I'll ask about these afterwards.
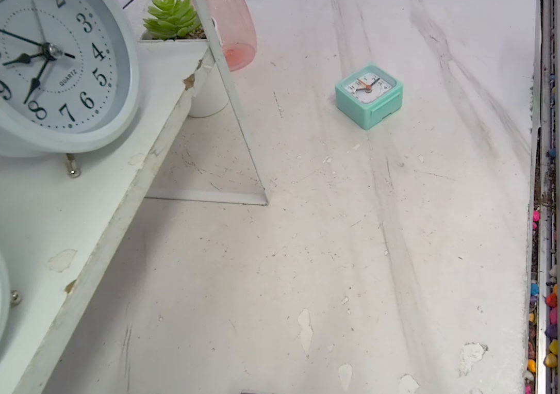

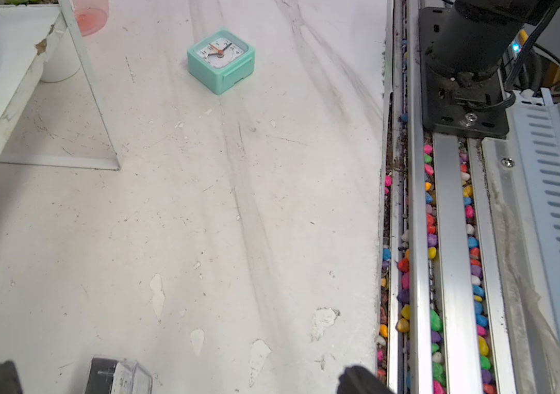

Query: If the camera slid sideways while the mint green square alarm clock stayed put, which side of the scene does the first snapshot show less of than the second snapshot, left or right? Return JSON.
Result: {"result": "right"}
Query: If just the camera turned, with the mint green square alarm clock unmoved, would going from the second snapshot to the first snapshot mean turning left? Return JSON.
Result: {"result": "yes"}
